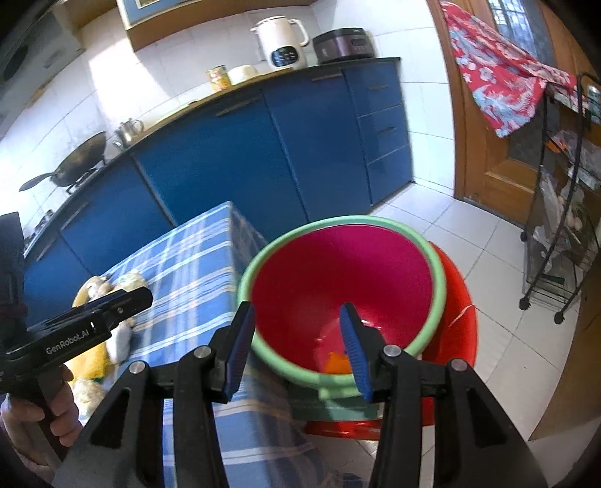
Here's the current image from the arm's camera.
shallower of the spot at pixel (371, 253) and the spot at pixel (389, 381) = The spot at pixel (389, 381).
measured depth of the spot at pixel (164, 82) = 77.7 cm.
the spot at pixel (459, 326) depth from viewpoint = 21.7 cm.
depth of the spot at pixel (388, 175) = 113.6 cm.
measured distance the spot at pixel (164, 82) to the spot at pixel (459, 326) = 138.6 cm.
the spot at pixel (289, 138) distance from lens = 77.4 cm.
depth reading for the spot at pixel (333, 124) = 83.5 cm.
